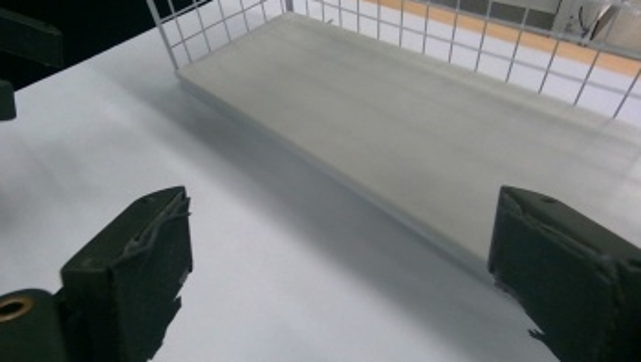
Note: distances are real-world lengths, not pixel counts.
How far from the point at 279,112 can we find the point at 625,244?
271 mm

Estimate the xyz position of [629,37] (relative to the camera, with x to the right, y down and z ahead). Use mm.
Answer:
(1127, -526, 1492)

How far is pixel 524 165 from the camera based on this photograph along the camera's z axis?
254 millimetres

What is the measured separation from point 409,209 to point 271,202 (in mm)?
94

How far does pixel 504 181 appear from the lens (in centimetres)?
24.7

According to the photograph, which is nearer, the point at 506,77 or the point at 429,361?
the point at 429,361

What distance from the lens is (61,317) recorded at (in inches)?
2.36

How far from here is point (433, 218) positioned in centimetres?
23.3

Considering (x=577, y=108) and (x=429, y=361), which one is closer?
(x=429, y=361)

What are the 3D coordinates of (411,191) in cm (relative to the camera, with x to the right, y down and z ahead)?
(5.6, 0.6, 25.0)

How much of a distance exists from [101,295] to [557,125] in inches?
11.65

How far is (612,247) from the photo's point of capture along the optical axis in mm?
70

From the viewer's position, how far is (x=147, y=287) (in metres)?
0.07

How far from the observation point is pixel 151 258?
0.07 meters

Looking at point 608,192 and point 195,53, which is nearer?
point 608,192

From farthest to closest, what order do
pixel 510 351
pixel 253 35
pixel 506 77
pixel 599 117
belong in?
1. pixel 253 35
2. pixel 506 77
3. pixel 599 117
4. pixel 510 351

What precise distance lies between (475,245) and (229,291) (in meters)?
0.14

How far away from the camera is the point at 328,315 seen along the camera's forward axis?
215 mm

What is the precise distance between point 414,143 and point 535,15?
1686 millimetres

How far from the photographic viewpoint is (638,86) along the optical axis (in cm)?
32.1

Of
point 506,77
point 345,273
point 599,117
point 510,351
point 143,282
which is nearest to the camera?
point 143,282

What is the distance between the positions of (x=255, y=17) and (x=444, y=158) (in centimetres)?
31.4

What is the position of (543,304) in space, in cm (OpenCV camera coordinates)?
(4.5, 2.5, 8.1)
